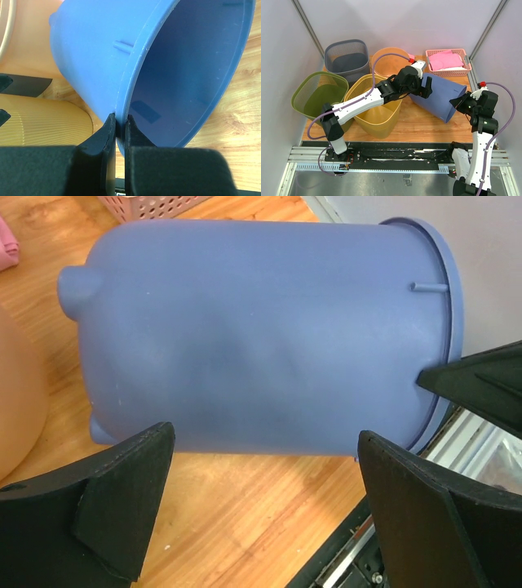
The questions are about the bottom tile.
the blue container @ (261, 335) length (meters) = 0.275
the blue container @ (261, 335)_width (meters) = 0.181
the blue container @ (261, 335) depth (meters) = 0.217
